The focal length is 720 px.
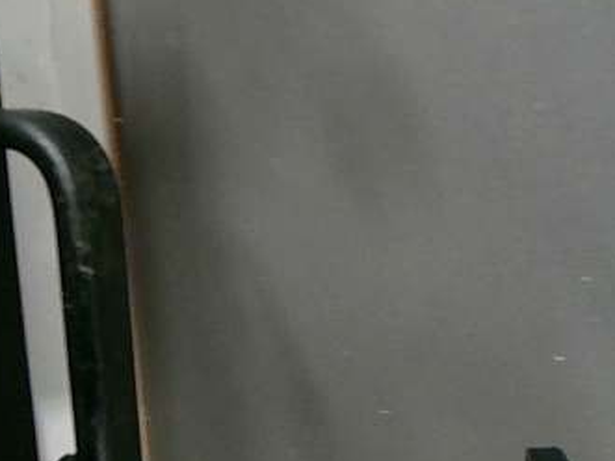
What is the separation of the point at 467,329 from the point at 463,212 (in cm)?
4.5

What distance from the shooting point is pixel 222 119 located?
292 mm

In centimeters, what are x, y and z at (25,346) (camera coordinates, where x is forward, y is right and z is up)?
(17.2, -6.5, -2.7)

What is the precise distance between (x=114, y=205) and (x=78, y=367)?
1.14 inches

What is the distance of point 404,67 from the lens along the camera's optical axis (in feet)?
0.877

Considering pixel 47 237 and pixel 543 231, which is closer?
pixel 47 237

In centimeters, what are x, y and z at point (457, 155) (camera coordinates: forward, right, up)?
(26.6, 5.6, 2.8)

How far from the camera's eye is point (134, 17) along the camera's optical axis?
29.6 cm

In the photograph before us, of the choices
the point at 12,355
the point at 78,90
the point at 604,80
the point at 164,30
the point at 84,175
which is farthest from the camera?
the point at 164,30

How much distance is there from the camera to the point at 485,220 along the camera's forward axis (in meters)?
0.266

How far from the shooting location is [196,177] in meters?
0.299

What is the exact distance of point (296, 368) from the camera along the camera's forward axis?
0.298m

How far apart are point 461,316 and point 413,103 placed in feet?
0.274

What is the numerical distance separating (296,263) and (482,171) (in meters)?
0.082

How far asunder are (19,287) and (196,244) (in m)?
0.133

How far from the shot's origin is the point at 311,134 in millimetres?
282

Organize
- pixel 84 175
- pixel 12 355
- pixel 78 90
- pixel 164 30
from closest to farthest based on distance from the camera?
1. pixel 84 175
2. pixel 12 355
3. pixel 78 90
4. pixel 164 30

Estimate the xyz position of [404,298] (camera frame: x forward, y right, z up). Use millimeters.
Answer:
(280, 38, -26)

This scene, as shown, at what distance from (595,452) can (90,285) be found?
0.216m

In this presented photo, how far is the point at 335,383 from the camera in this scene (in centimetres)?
29.4

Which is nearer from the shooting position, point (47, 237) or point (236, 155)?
point (47, 237)

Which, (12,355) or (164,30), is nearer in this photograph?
(12,355)

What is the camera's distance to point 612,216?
0.252 metres
